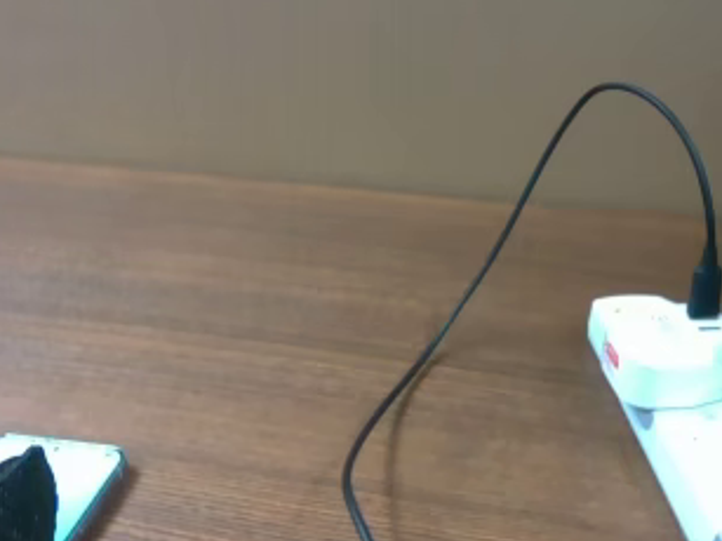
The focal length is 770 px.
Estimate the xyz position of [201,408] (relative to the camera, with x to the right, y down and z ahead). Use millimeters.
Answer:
(-81, 70, 403)

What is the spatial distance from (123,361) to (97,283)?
97mm

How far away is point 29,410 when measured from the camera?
405 millimetres

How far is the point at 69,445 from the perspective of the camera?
1.204 ft

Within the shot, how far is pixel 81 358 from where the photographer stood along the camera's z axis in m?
0.443

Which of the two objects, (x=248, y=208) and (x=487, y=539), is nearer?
(x=487, y=539)

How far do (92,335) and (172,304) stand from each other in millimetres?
51

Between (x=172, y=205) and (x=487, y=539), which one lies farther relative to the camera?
(x=172, y=205)

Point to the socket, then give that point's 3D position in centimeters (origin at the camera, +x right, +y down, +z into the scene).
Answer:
[713,431], at (15.9, 7.3, 33.6)

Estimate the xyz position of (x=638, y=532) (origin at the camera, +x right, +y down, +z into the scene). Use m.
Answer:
(0.118, 0.111, 0.323)

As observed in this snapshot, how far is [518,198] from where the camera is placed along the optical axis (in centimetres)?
63.0

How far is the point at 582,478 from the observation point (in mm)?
351

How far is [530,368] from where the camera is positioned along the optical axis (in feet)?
1.399

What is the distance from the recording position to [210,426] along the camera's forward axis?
39.0 centimetres

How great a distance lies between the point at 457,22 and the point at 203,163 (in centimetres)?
25.7

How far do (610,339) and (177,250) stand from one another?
31.6 centimetres

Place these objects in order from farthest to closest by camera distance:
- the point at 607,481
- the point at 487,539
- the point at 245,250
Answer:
the point at 245,250 > the point at 607,481 > the point at 487,539

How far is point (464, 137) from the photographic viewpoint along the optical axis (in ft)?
2.018
